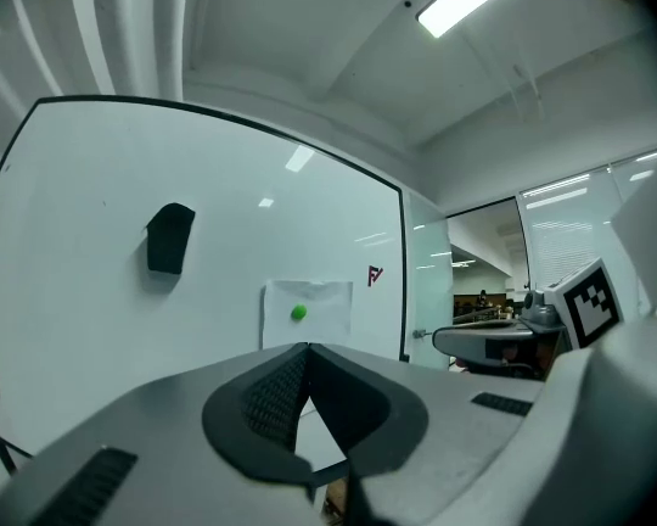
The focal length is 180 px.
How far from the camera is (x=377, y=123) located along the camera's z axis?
2.06 m

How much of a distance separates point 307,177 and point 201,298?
355 mm

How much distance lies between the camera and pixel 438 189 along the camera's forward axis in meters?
2.45

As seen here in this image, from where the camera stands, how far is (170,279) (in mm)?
247

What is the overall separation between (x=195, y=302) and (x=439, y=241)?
2.58m

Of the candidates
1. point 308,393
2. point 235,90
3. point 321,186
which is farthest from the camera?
point 235,90

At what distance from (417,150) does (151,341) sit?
11.579ft

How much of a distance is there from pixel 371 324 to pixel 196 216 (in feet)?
1.60

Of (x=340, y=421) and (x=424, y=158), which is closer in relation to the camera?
(x=340, y=421)

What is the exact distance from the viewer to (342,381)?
0.08 meters

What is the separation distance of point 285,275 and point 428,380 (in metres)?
0.33

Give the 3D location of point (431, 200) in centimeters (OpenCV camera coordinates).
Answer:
(156.3, -92.5, 253.2)

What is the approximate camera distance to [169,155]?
0.25m

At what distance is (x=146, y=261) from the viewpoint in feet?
0.73

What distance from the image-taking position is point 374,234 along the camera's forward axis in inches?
20.90

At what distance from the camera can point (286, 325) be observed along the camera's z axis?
1.176 ft

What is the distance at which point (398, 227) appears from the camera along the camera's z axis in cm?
60.7

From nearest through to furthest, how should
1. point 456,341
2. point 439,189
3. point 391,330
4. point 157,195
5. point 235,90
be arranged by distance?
point 456,341 → point 157,195 → point 391,330 → point 235,90 → point 439,189

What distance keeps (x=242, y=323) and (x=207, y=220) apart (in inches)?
7.94

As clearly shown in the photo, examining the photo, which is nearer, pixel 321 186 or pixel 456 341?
pixel 456 341

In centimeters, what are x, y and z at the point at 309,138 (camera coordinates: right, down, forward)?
(-15.1, -112.7, 145.1)

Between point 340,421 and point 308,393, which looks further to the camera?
point 308,393

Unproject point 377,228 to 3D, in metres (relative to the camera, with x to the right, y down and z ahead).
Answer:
(0.149, -0.103, 0.543)
